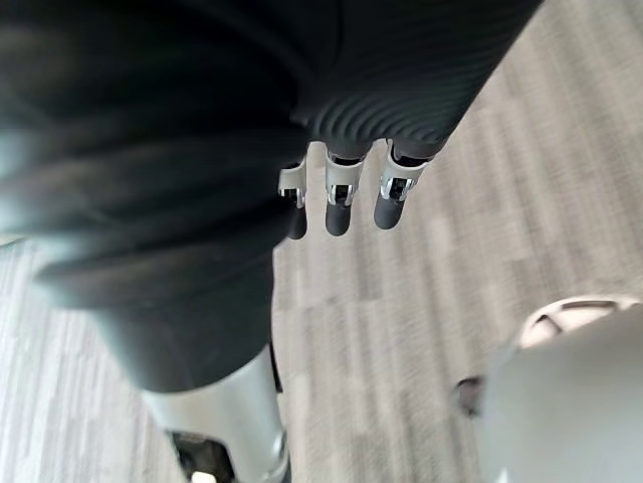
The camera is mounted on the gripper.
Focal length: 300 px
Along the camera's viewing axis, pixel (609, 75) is 22.2 inches out.
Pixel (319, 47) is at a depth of 2.0 inches.
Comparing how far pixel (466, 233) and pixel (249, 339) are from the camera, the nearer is pixel (249, 339).
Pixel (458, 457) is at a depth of 20.6 inches.
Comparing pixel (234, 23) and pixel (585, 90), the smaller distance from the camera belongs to pixel (234, 23).
